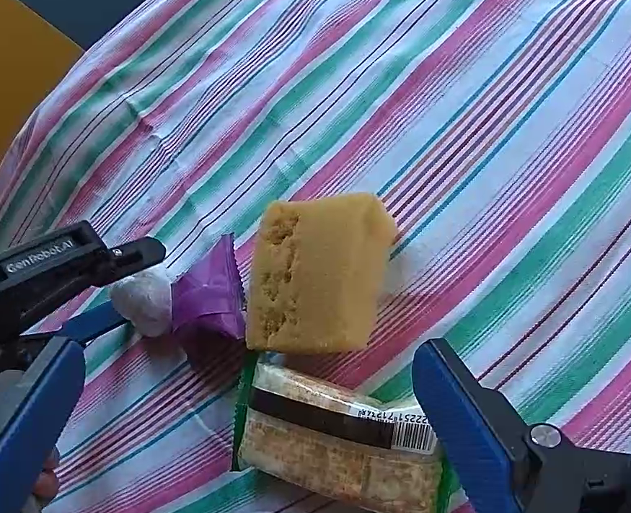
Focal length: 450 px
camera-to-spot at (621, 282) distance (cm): 14.5
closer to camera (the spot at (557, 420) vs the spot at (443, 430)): spot at (443, 430)
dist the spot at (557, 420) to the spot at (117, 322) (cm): 26.1
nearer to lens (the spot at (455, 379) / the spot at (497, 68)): spot at (455, 379)
